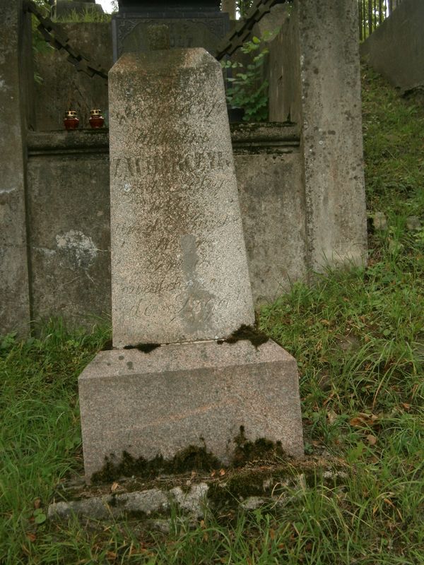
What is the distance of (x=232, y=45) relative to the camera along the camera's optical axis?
16.4 ft

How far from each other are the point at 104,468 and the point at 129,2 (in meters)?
5.39

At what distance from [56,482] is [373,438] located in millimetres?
1500

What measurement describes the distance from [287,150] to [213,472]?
2.93 m

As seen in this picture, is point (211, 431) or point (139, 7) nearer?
point (211, 431)

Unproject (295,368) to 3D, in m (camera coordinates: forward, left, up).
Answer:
(2.22, -0.34, -0.35)

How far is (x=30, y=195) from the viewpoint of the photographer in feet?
14.0

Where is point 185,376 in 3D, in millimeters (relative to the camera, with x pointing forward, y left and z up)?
(2188, 107, -378)

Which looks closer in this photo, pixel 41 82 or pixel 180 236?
pixel 180 236

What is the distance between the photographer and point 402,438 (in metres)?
2.57

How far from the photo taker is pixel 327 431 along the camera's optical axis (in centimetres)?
271

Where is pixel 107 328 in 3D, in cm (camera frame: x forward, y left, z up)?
(419, 81, -36)

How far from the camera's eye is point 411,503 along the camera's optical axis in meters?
2.12

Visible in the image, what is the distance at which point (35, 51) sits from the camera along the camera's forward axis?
526 cm

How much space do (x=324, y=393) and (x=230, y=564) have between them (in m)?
1.46

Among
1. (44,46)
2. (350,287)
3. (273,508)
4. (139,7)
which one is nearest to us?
(273,508)

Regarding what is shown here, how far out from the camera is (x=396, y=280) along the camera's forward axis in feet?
12.8

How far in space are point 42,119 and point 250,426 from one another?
4460mm

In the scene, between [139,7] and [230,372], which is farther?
[139,7]

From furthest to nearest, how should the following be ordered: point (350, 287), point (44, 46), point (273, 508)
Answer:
point (44, 46), point (350, 287), point (273, 508)

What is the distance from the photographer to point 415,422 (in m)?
2.69

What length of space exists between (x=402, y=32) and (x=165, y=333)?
6.47 m

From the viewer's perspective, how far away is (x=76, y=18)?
313 inches
